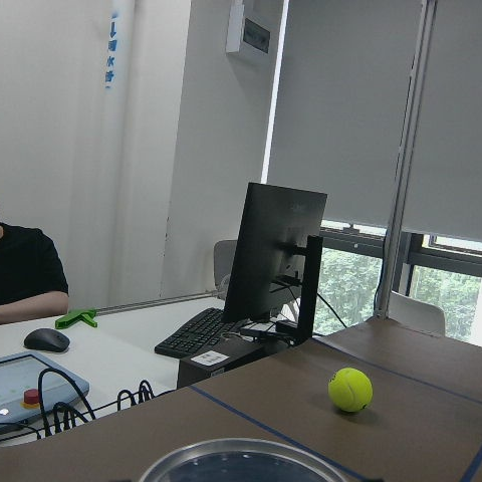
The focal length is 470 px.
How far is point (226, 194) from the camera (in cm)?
272.8
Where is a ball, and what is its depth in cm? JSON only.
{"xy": [349, 386], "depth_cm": 72.9}
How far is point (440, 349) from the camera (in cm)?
112.1
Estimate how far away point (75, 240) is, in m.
2.726
